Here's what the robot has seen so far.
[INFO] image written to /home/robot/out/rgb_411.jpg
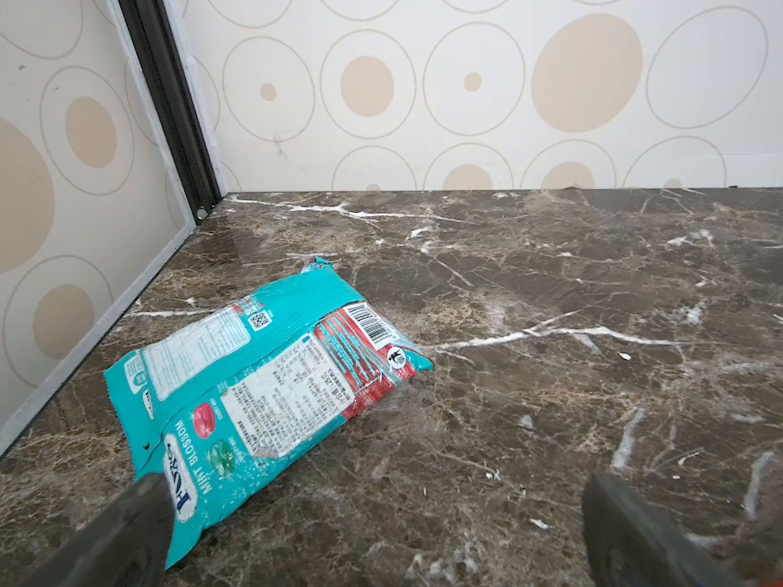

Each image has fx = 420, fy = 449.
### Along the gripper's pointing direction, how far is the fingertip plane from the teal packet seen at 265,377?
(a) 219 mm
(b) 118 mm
b

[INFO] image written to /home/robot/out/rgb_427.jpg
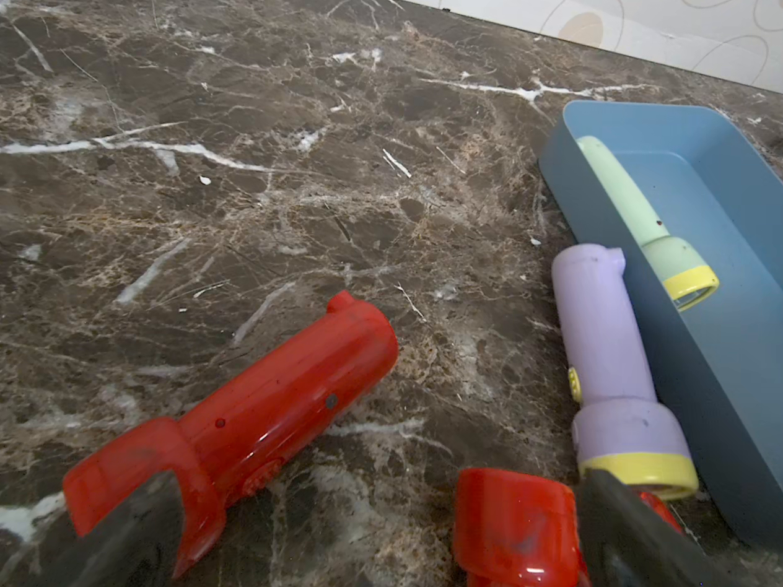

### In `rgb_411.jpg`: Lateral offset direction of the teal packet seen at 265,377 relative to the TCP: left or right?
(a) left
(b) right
a

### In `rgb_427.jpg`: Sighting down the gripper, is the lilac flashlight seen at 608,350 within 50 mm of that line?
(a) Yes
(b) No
b

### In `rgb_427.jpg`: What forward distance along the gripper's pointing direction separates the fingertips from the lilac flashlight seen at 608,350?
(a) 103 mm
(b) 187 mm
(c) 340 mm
a

